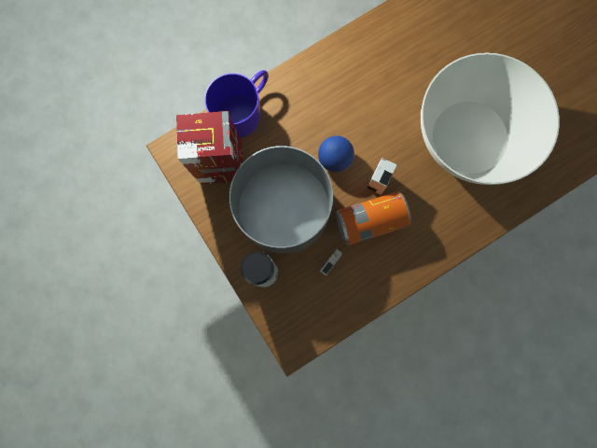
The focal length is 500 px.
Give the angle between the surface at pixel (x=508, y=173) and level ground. 67°
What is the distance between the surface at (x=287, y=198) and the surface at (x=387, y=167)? 195 mm
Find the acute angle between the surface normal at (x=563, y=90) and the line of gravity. 0°
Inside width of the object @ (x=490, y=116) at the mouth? 226 mm
